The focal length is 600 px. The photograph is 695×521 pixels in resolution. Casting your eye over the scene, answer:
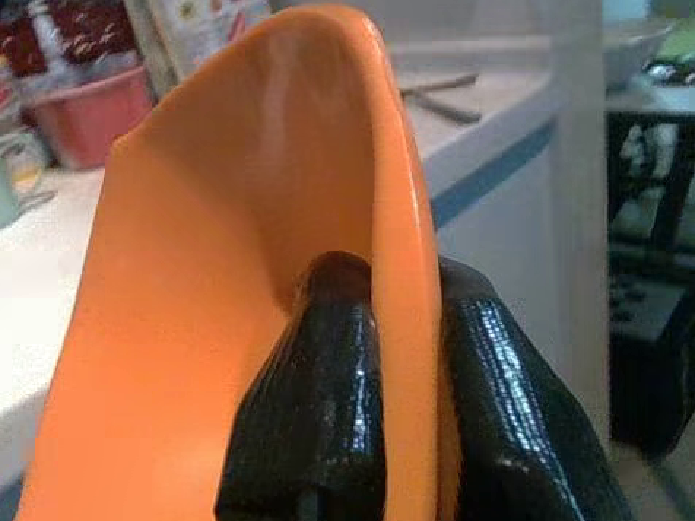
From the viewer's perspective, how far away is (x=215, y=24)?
625mm

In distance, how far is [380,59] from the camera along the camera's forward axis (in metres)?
0.09

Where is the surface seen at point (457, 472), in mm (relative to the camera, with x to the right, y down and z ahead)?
(11, 20, 59)

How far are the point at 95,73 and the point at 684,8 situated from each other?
2.727ft

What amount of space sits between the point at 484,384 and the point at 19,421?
0.25 metres

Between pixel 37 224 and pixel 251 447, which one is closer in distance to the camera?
pixel 251 447

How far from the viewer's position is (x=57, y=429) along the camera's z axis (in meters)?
0.20

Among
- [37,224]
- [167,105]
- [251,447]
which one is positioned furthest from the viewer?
[37,224]

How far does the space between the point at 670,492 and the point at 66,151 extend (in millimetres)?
999

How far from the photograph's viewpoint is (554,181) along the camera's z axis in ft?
1.84

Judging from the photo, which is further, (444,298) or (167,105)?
(167,105)

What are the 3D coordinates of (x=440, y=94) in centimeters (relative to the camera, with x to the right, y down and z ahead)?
(8.5, -15.2, 53.5)

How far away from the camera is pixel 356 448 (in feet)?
0.19

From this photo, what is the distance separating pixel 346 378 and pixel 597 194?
0.63 m

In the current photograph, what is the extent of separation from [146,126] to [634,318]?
99.9 centimetres

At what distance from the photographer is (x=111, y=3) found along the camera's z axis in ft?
2.09

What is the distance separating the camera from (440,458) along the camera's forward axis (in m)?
0.06

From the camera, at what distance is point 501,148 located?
1.554 feet

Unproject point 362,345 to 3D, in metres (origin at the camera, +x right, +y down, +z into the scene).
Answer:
(0.002, 0.009, 0.065)

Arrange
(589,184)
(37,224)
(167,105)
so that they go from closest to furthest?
(167,105), (37,224), (589,184)

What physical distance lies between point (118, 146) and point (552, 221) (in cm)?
47.6

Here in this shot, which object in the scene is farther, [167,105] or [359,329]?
[167,105]

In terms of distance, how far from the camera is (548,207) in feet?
1.86
